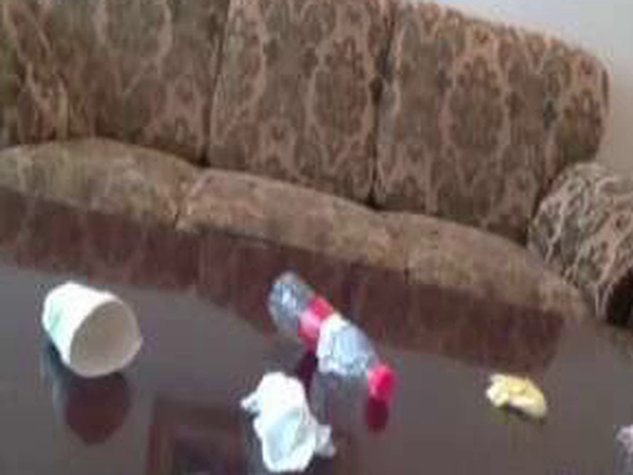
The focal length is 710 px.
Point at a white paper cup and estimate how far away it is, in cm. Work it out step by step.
Location: (90, 327)
Opposite edges: (68, 280), (114, 372)
Span in pixels = √((114 - 68)² + (372 - 280)²) = 103 px
Actual span ≈ 11.3 cm
Distance = focal length × actual span / span in pixels = 710 × 11.3 / 103 = 77.9 cm
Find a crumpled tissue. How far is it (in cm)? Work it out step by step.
Location: (285, 423)
Opposite edges: (255, 434), (312, 412)
Span in pixels = √((312 - 255)² + (434 - 412)²) = 61 px
Actual span ≈ 6.0 cm
Distance = focal length × actual span / span in pixels = 710 × 6.0 / 61 = 69.8 cm
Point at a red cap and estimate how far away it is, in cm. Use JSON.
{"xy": [382, 381], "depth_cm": 89.5}
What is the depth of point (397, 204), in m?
2.357
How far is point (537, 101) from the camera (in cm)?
238.7
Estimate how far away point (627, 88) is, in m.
2.755
